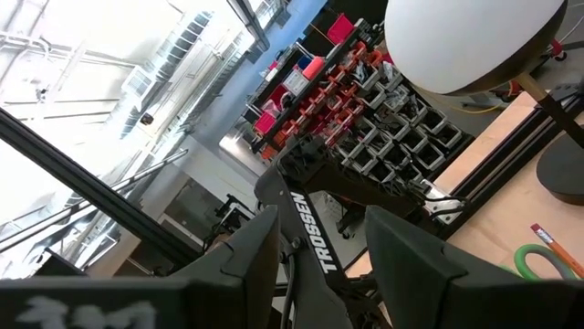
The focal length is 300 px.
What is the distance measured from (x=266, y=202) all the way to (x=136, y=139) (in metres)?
4.593

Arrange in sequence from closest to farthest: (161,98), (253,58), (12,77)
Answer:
(12,77)
(161,98)
(253,58)

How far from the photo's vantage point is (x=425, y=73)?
1.282 ft

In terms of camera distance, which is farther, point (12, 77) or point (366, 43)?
point (12, 77)

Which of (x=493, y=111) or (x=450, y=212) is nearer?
(x=450, y=212)

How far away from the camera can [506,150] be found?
1.891ft

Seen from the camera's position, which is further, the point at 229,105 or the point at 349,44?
the point at 229,105

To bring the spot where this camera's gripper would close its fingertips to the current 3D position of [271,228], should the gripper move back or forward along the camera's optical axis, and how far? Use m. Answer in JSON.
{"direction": "back", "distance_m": 0.025}

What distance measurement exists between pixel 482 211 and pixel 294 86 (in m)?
1.730

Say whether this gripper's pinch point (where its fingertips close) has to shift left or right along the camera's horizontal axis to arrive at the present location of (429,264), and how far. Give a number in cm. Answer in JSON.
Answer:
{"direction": "right", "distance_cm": 1.9}

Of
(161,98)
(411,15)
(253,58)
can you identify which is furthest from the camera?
(253,58)

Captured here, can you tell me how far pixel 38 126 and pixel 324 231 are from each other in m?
3.629

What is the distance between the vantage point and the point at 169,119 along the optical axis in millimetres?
4532

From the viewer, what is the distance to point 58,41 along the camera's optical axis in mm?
2532

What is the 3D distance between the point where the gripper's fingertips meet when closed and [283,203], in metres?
0.200

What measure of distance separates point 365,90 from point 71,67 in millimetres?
2590

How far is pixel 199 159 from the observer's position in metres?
5.250

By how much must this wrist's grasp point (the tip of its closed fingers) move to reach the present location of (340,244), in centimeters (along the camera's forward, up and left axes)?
(267.1, -71.9, -44.1)

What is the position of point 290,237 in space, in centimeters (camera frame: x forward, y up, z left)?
(28.6, -6.9, 0.2)

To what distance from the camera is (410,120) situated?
206.5cm

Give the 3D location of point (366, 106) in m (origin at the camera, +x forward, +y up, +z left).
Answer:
(2.094, 0.425, -0.522)

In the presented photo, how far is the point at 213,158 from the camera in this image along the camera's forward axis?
5228 mm

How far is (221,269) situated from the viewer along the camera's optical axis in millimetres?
61

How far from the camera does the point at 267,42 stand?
4824 mm

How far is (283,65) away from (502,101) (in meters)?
2.880

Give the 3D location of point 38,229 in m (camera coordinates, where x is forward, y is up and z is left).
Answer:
(3.174, -0.692, 2.773)

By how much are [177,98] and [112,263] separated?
10.157 feet
